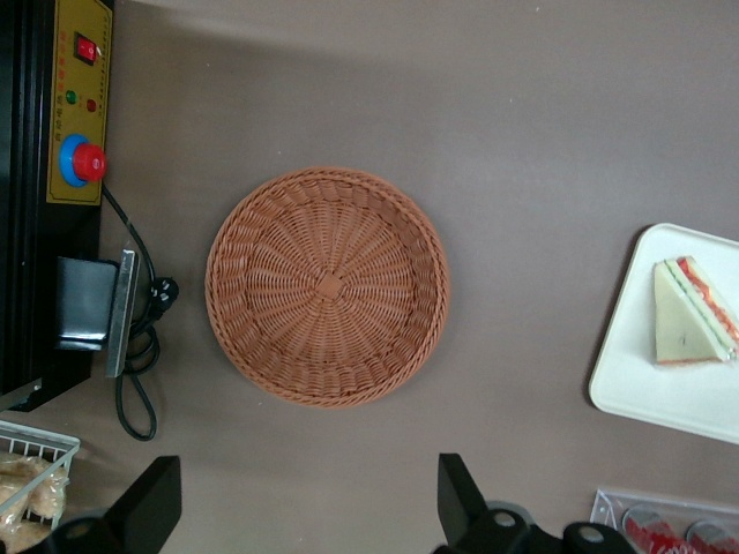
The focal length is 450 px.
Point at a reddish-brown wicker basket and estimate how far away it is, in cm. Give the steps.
Pixel: (327, 279)
Opposite edges: (206, 287), (448, 287)
Span in the image = 448 - 206 = 242 px
Actual span ≈ 28.8 cm
Depth = focal length * actual span / span in the image = 450 * 28.8 / 242 = 53.6 cm
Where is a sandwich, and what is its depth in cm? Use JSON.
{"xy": [696, 329], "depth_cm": 54.2}
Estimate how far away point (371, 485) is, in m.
0.629
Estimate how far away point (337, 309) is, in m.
0.576
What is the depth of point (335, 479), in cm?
62.6
